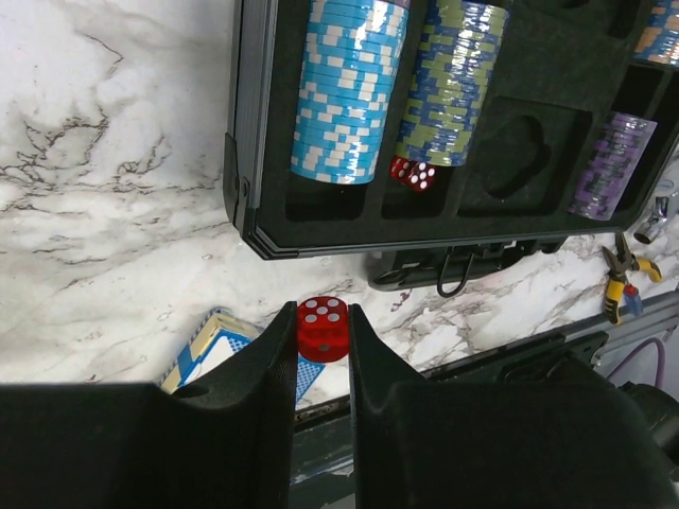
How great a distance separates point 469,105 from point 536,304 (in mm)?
318

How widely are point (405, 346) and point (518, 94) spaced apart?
22.2cm

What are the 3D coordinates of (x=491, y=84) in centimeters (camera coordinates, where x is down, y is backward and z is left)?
(-8.7, -20.4, -7.3)

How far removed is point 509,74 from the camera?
206 millimetres

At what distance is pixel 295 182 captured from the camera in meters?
0.199

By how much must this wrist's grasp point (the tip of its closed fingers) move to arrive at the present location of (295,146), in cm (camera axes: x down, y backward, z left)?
(-6.5, -2.3, 1.3)

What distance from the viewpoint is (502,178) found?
273 millimetres

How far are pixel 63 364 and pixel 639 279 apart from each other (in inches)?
24.16

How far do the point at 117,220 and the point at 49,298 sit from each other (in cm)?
5.3

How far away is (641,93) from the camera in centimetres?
27.6

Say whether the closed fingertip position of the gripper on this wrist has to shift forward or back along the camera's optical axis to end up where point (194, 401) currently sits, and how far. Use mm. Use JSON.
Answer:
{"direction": "back", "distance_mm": 116}

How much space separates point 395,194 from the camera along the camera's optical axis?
8.99 inches

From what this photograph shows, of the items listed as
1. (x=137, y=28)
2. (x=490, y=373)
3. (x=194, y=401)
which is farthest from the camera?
(x=490, y=373)

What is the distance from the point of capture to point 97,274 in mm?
210

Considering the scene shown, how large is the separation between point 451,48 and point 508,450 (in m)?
0.175

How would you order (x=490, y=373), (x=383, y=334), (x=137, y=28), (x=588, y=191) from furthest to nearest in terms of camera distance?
(x=490, y=373), (x=383, y=334), (x=588, y=191), (x=137, y=28)

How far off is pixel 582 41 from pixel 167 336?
0.285 metres

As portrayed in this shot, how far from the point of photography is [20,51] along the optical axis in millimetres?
158

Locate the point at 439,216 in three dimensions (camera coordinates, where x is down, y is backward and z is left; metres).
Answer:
(-0.024, -0.231, -0.054)

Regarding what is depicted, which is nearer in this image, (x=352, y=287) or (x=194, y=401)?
(x=194, y=401)

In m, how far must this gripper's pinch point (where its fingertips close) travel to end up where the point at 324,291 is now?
0.139

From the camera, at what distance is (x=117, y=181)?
0.638 ft

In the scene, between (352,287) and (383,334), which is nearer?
(352,287)

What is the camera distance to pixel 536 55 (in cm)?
20.9

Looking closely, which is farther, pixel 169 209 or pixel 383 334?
pixel 383 334

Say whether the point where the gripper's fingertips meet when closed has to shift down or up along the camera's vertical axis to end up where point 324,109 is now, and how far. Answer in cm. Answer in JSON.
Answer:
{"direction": "up", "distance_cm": 7.6}

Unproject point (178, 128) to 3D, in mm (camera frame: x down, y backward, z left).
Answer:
(-62, -196, 78)
